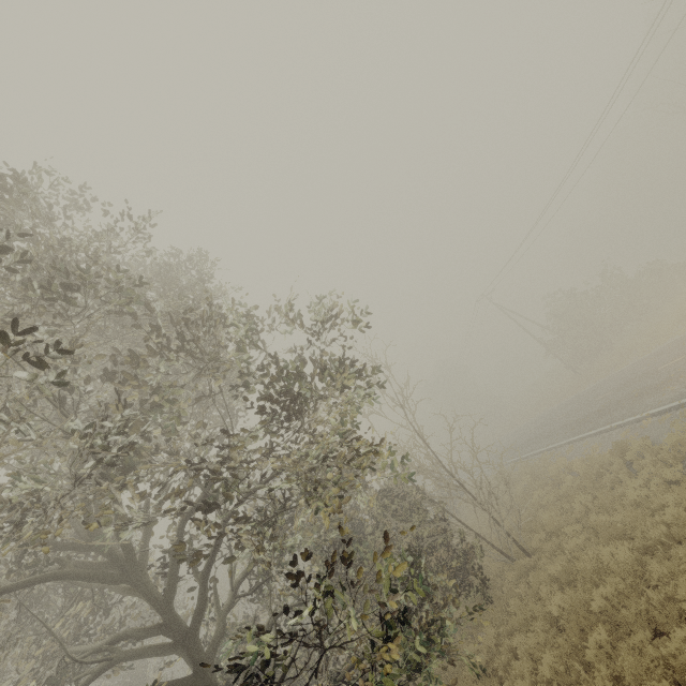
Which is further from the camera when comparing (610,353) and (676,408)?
(610,353)

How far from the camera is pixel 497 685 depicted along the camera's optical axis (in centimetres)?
776

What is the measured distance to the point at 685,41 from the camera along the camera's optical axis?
112 ft

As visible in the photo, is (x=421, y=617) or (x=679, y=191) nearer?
(x=421, y=617)

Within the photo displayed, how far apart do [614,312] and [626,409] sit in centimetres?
1836

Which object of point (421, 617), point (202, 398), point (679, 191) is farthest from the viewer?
point (679, 191)

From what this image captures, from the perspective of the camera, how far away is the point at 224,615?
7.06m

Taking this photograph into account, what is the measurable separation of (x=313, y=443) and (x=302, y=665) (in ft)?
34.4

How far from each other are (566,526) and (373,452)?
968 cm

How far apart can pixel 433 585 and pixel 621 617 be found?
11.6ft

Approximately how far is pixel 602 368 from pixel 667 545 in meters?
23.4

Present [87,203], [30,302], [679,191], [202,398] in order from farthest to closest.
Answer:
[679,191]
[87,203]
[202,398]
[30,302]

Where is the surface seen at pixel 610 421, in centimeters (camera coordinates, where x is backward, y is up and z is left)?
(-1551, -356, -1209)

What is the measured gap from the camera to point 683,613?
5.86 m

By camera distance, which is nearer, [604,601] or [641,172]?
[604,601]

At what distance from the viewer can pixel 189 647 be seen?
6.33 m

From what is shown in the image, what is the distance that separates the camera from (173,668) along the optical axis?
27.6m

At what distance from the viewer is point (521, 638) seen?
8.26 meters

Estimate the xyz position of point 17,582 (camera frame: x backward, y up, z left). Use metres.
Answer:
(-5.66, -3.95, 5.36)

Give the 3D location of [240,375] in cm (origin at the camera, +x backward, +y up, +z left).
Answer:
(-623, -59, 186)

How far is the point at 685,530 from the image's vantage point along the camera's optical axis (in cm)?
658
